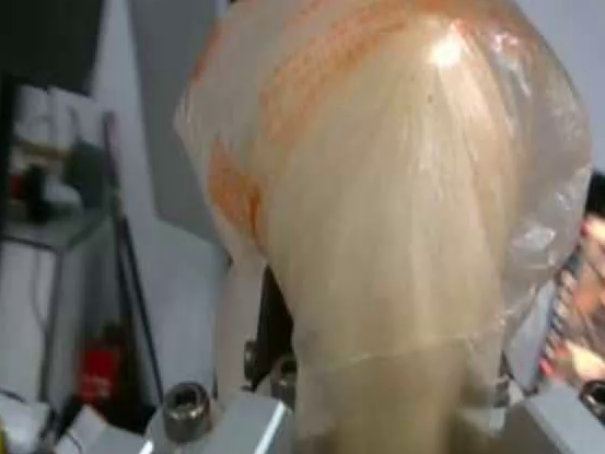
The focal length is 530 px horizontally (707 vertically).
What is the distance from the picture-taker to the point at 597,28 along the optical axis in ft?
9.226

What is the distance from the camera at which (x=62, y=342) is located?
82.34 inches

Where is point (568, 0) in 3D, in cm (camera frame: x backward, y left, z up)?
(-278.8, -138.6, 88.4)

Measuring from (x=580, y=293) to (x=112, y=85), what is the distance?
7.985 ft

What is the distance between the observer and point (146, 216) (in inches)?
118.00

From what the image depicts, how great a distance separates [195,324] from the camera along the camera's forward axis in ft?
10.253

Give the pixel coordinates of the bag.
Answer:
(387,221)

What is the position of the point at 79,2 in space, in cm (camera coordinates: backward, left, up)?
(-116.1, 47.6, 35.8)

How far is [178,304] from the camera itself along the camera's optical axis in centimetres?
309.9

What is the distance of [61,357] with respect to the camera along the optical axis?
2.158 meters

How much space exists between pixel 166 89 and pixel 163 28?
153 mm

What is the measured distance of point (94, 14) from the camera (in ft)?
4.116

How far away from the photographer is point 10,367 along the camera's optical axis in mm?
1749
